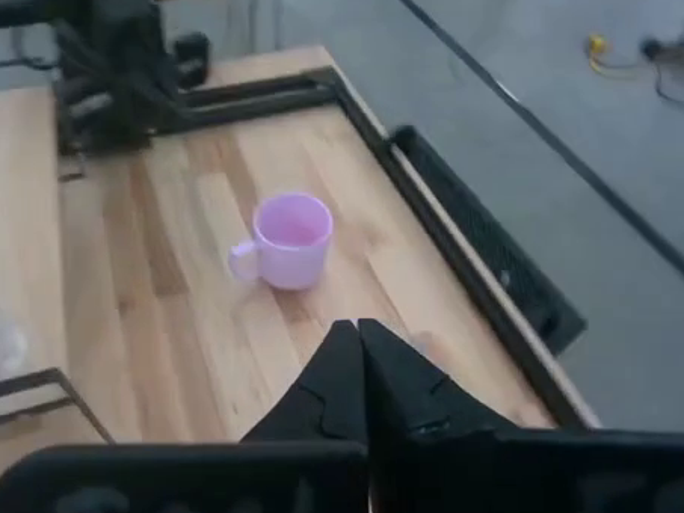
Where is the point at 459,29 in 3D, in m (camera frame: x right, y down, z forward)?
(0.673, -1.311, 2.872)

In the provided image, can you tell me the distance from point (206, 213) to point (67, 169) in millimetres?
216

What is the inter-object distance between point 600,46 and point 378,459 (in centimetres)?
340.9

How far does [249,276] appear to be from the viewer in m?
0.563

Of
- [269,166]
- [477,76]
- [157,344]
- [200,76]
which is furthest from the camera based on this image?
[477,76]

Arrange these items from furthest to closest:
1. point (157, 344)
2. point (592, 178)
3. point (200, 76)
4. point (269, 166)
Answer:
point (592, 178) → point (269, 166) → point (200, 76) → point (157, 344)

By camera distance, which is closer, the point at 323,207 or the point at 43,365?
the point at 43,365

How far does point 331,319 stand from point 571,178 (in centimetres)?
191.3

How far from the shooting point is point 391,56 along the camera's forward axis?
8.577 ft

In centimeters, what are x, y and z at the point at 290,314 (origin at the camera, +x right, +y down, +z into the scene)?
(-6.1, 6.8, 56.7)

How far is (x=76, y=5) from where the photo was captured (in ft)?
1.590

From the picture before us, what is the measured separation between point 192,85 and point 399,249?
0.335 m

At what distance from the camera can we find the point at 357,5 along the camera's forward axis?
9.625 ft

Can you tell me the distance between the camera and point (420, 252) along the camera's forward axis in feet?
2.127

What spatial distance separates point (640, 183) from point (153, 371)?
2.286 m

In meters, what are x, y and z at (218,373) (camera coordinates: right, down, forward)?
(-0.132, 0.125, 0.511)

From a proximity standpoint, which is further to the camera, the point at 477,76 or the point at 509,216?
the point at 477,76

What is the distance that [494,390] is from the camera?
1.778ft

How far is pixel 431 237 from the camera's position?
0.667 m

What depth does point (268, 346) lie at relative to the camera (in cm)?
53.9

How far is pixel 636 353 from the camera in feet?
5.323

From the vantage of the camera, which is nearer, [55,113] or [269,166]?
[55,113]

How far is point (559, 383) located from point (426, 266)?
19.9cm
